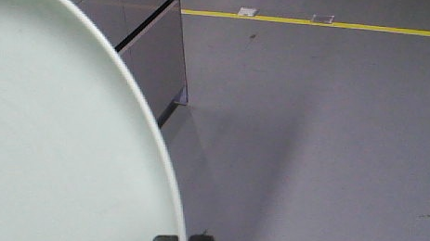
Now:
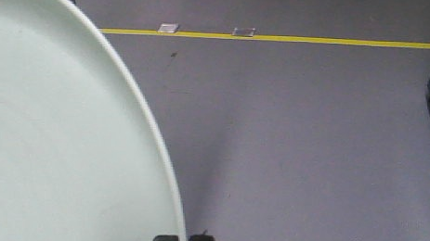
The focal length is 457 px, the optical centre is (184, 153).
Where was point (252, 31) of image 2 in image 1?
[330, 19]
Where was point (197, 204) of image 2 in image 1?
[273, 169]
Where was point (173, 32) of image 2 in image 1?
[252, 16]
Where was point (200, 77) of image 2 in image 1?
[277, 58]
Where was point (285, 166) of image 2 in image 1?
[360, 143]
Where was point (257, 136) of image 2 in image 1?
[333, 115]
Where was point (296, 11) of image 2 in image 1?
[376, 2]
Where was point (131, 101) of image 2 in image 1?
moved
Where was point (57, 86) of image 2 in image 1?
moved
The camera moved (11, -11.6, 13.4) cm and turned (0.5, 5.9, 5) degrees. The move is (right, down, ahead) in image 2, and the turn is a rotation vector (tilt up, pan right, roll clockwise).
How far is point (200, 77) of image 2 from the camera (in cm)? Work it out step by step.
Match in image 1: (277, 58)
Lens distortion: small
Corrected for the turn = (277, 58) rotated by (-0.5, -5.9, -5) degrees = (221, 58)
Disparity in x = 221 - 200 = 21 px
Pixels from centre = 221 - 184 = 37 px
Depth = (focal length * move right - pixels from centre * move ahead) / disparity = (457 * 11 - 37 * 13.4) / 21 = (5027 - 495.8) / 21 = 4531.2 / 21 = 215.8 cm
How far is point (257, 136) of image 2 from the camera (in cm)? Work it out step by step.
Match in image 1: (333, 115)
Lens distortion: small
Corrected for the turn = (333, 115) rotated by (-0.5, -5.9, -5) degrees = (279, 110)
Disparity in y = 110 - 136 = -26 px
Pixels from centre = 110 - 153 = -43 px
Depth = (focal length * move down - pixels from centre * move ahead) / disparity = (457 * (-11.6) - (-43) * 13.4) / (-26) = (-5301.2 - (-576.2)) / (-26) = -4725 / (-26) = 181.7 cm
